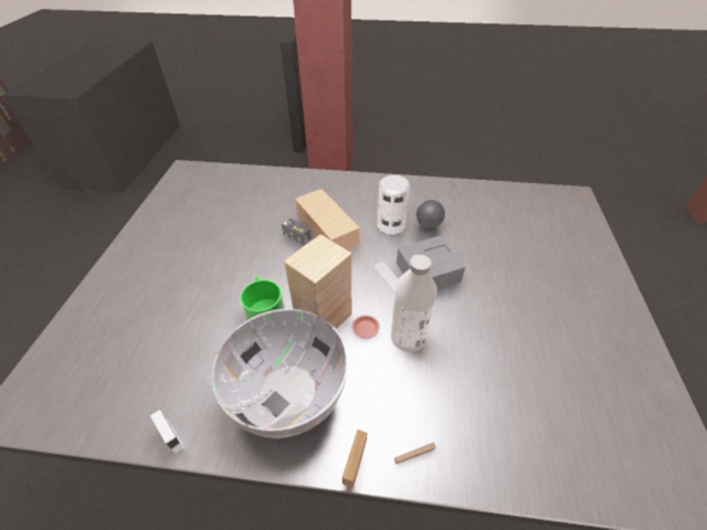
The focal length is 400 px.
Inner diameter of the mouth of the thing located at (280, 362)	196 millimeters
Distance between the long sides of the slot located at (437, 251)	25 millimeters
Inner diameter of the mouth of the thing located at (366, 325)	42 millimeters
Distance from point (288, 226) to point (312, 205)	73 millimeters
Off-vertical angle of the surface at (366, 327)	90°
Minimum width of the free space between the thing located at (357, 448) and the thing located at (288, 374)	45 millimeters
